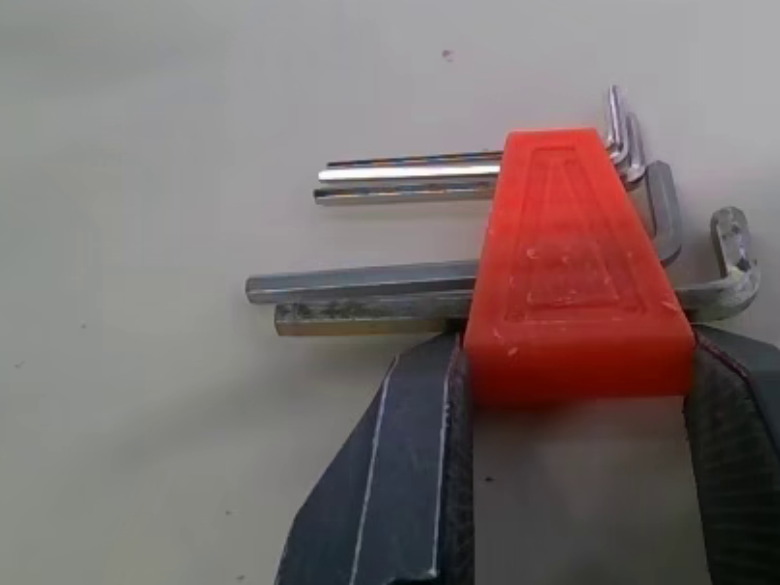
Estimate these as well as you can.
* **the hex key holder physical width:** 0.9 inches
